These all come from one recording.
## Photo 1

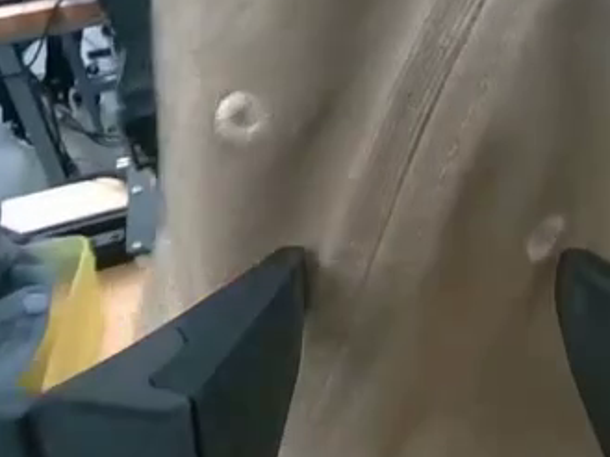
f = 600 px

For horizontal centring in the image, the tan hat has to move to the left.
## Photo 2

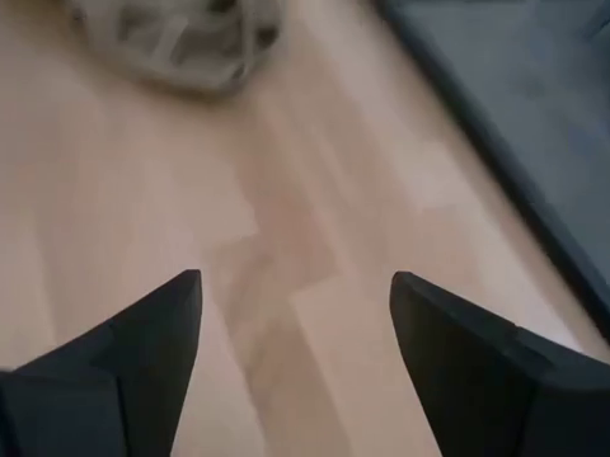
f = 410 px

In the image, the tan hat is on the left.
